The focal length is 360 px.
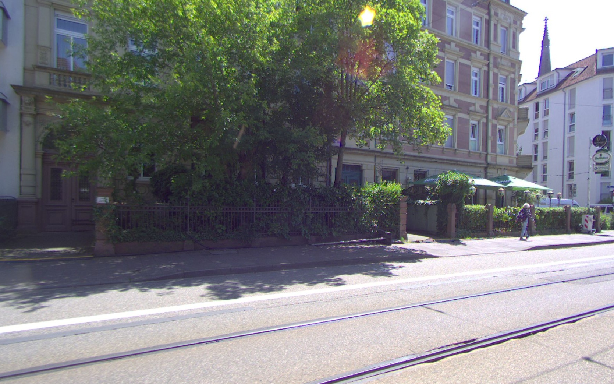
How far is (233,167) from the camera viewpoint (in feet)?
37.9

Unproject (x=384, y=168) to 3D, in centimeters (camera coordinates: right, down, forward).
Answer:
(466, -136, 2173)

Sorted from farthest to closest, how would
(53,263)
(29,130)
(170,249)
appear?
(29,130) → (170,249) → (53,263)

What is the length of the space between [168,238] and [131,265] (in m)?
1.61

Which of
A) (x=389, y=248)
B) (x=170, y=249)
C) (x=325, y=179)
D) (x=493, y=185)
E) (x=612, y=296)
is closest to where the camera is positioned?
(x=612, y=296)

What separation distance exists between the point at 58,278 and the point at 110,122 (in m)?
4.08

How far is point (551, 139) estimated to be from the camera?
44413mm

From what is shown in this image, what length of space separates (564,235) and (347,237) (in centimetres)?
1186

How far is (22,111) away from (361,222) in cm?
1251

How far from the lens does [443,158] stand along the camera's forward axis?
23364mm

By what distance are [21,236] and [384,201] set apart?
42.1 feet

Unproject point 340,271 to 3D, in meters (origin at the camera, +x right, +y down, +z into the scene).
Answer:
(0.78, 1.79, 8.36)

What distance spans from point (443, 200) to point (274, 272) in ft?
34.0

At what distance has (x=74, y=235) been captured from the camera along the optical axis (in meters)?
13.2

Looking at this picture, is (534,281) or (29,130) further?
(29,130)

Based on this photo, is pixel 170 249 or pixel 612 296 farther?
pixel 170 249

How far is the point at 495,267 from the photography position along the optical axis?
29.2 ft

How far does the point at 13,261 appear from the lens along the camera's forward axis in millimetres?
8383

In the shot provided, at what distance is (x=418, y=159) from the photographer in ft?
74.4

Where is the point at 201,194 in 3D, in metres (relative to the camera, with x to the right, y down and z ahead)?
(-3.03, 0.08, 10.51)

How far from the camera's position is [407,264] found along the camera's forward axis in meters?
9.43

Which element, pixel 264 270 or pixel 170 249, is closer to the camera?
pixel 264 270

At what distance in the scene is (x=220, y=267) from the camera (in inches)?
322
